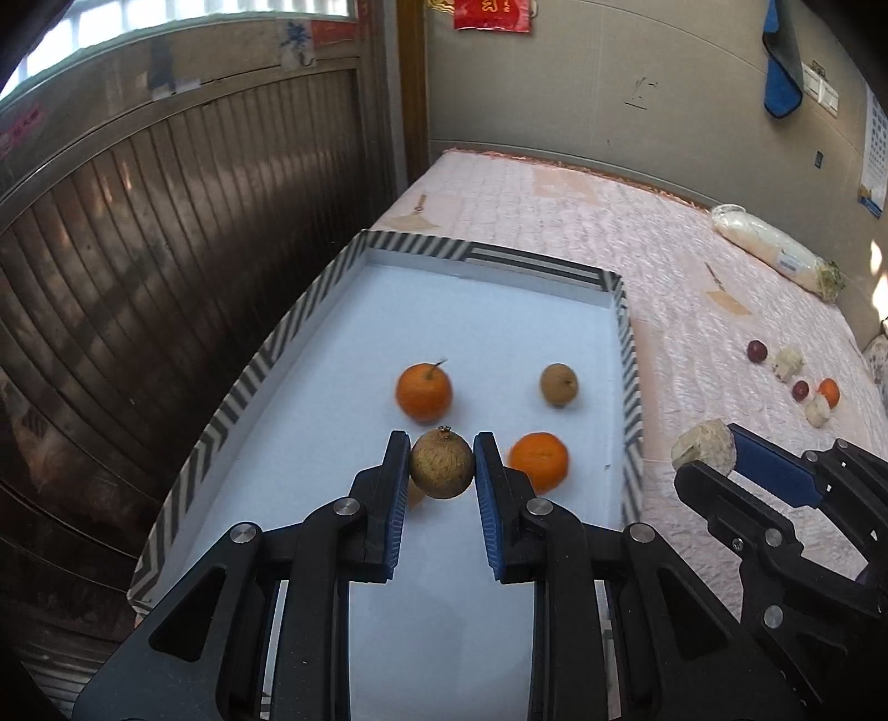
1. What depth would a depth sensor at the camera report for the shallow tray? Spell it out.
twenty-three centimetres
2. Is the small brown fruit at (559, 384) small enough across to fit a 5 centimetres opening?
yes
